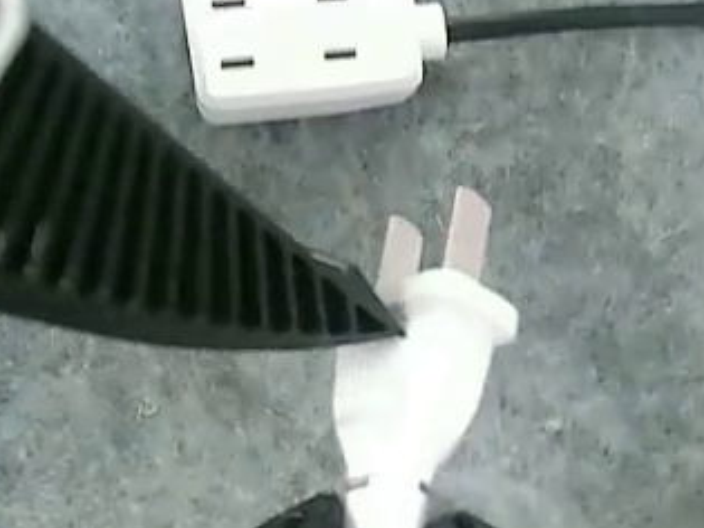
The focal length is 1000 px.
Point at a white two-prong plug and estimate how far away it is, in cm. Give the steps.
Position in the image: (405, 390)
Opposite edges: (335, 368), (470, 421)
Size in pixels = sqrt((470 - 335)**2 + (421 - 368)**2) = 145 px
Real size ~ 2.2 cm
Distance = focal length * real size / size in pixels = 1000 * 2.2 / 145 = 15.2 cm
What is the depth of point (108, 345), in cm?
23.7
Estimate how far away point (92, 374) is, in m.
0.236
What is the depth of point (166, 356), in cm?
23.9
